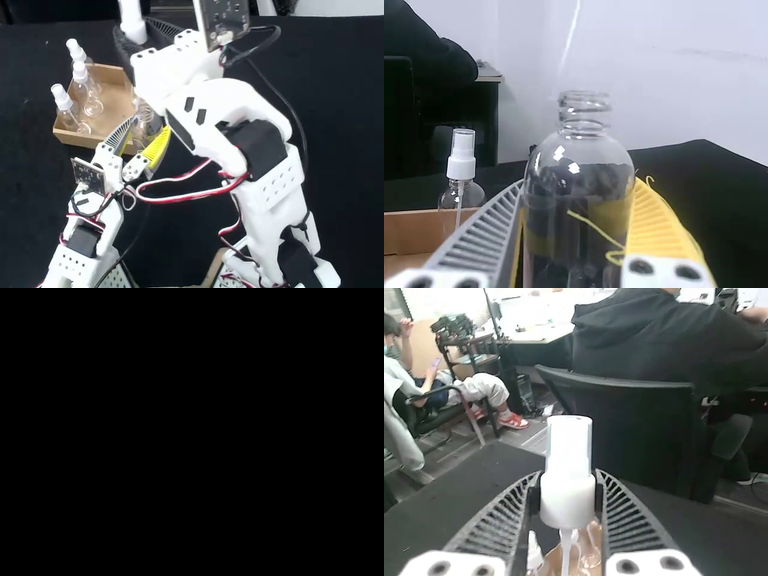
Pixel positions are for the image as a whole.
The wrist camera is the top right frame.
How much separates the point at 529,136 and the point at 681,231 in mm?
1733

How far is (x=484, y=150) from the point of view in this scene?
1.713m

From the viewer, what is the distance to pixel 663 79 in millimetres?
815

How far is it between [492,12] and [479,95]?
480mm

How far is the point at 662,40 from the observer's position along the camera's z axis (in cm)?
80.4

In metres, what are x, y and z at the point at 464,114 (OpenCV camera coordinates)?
(-0.618, -0.151, 1.620)

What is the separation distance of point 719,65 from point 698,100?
9.9 cm

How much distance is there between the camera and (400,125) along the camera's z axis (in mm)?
549

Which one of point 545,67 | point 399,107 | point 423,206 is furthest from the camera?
point 545,67

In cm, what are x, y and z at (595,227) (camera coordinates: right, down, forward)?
(1.0, 3.1, 9.7)

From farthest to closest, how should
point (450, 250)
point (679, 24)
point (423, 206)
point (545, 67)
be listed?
1. point (545, 67)
2. point (679, 24)
3. point (423, 206)
4. point (450, 250)

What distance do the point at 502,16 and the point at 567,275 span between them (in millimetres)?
1704

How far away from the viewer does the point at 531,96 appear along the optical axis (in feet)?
5.632

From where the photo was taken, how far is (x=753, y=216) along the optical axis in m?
0.420

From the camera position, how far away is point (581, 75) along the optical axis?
1.244 m

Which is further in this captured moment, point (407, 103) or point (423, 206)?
point (407, 103)

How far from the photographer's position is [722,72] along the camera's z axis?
65.1 centimetres

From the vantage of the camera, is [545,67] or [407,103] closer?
[407,103]

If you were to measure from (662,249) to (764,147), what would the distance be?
631mm

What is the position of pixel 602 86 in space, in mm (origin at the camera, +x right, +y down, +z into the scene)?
(138, -219, 1098)

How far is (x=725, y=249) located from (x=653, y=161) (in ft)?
0.772

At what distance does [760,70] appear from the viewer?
0.576m

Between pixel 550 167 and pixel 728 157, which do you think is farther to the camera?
pixel 728 157
